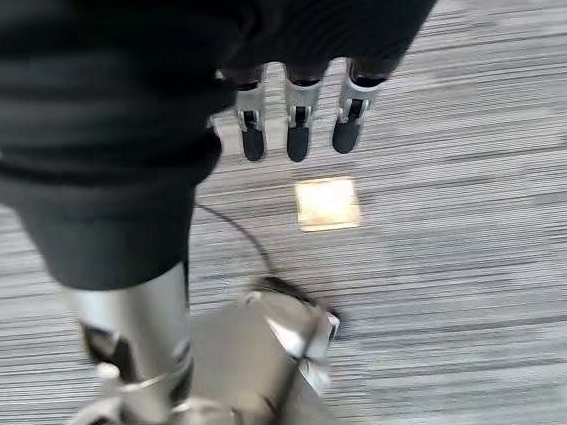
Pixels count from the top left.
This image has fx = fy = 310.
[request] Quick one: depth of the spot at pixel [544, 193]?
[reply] 589 millimetres or so.
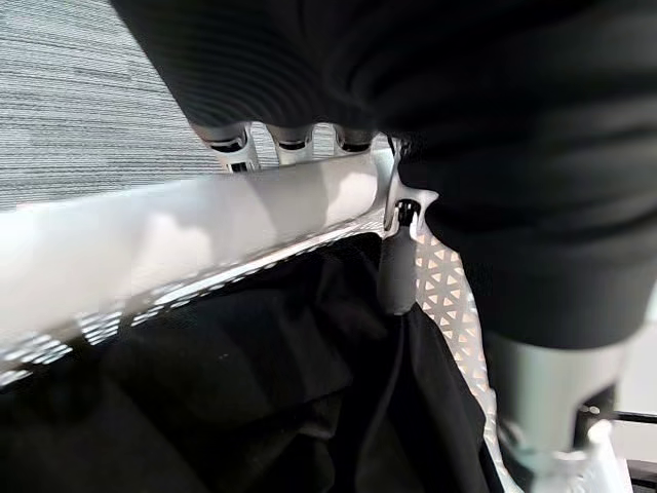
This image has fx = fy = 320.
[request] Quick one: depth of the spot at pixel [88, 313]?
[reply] 79 millimetres or so.
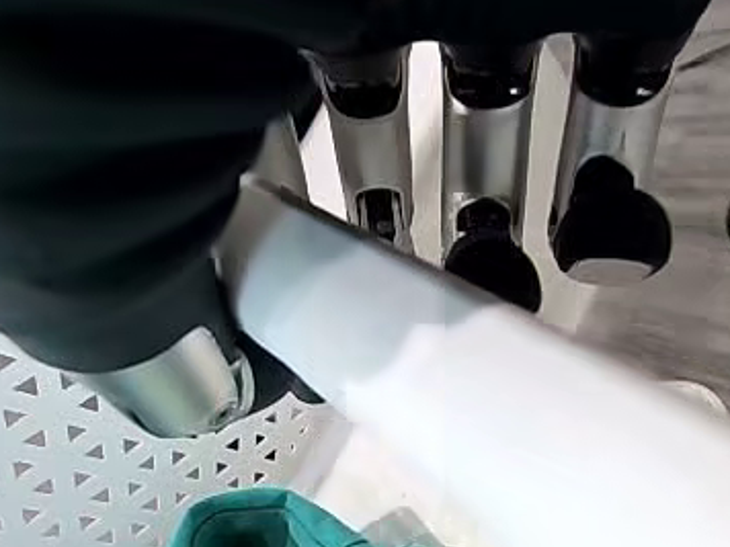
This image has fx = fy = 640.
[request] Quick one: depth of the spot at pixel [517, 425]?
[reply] 58 millimetres or so.
